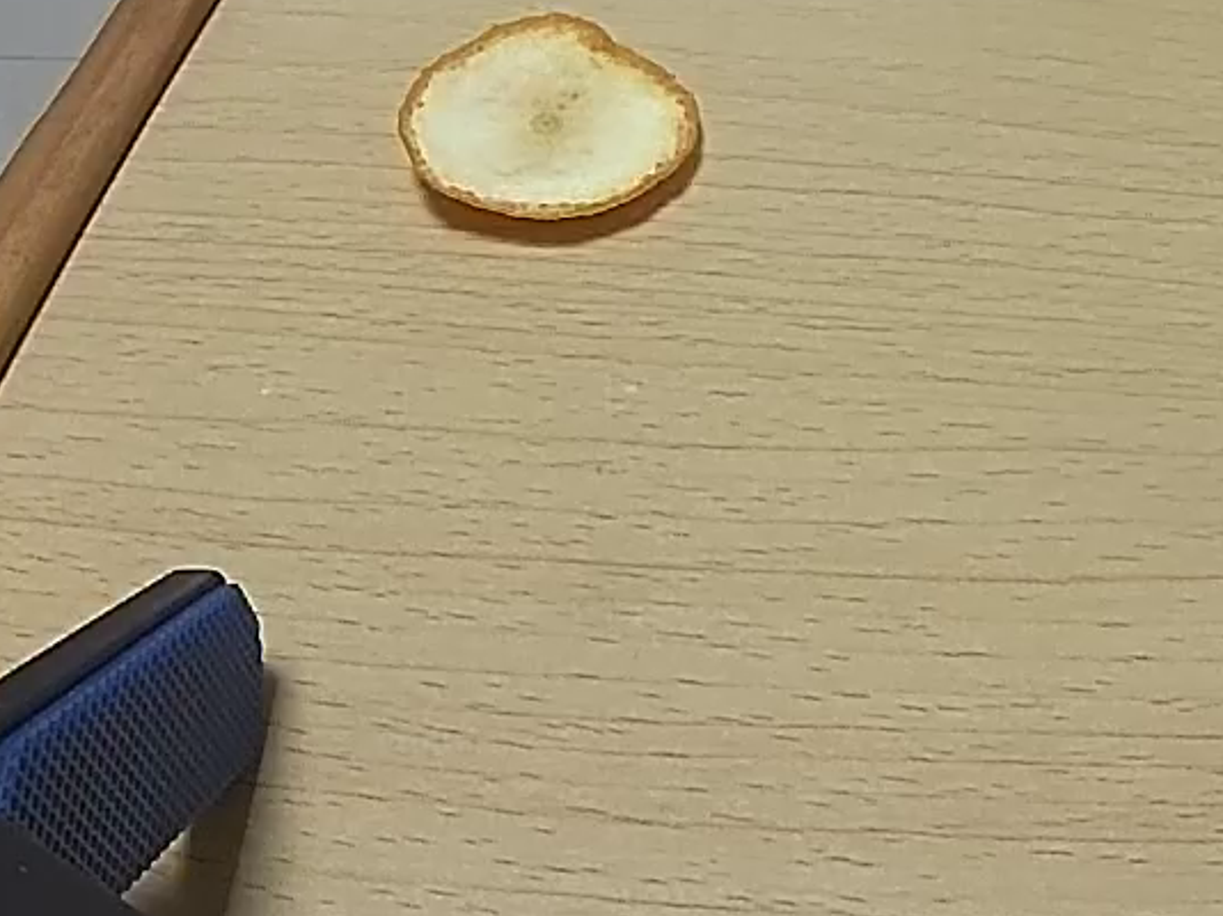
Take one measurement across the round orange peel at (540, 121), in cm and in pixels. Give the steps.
Real span ≈ 4.0 cm
Edges: (397, 118), (701, 125)
Span in the image = sqrt((701 - 397)^2 + (125 - 118)^2) = 304 px
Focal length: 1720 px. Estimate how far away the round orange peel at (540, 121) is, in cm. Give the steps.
Distance from the camera = focal length * real span / span in the image = 1720 * 4.0 / 304 = 22.6 cm
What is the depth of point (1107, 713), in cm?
15.7
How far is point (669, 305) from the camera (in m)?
0.200
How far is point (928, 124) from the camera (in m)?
0.229
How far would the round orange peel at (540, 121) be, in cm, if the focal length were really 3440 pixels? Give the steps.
Distance from the camera = focal length * real span / span in the image = 3440 * 4.0 / 304 = 45.3 cm
